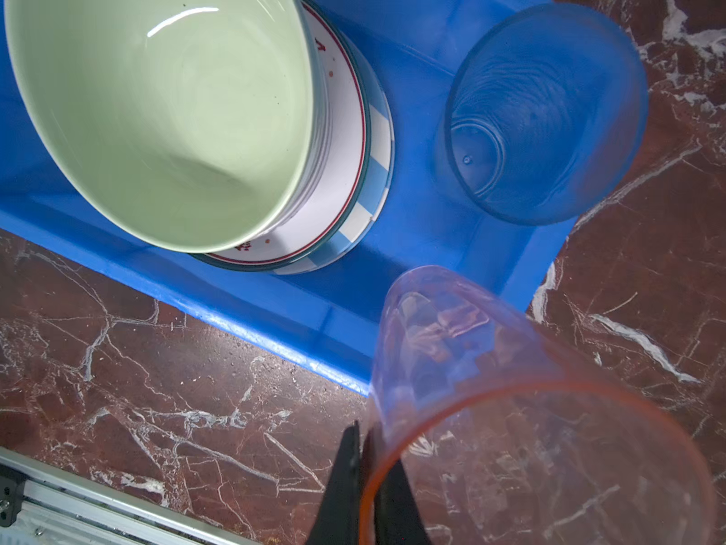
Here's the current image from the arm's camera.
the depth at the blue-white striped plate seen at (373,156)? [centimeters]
Close to 25.1 centimeters.
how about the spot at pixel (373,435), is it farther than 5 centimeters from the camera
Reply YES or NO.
YES
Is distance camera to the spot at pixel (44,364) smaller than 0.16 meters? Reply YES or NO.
NO
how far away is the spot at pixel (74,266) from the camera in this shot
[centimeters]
The spot at pixel (74,266) sits about 31.7 centimeters away.
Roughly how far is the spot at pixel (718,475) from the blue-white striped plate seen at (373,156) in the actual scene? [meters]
My estimate is 0.470 meters.
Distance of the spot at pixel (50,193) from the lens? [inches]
Somewhere near 9.6 inches.
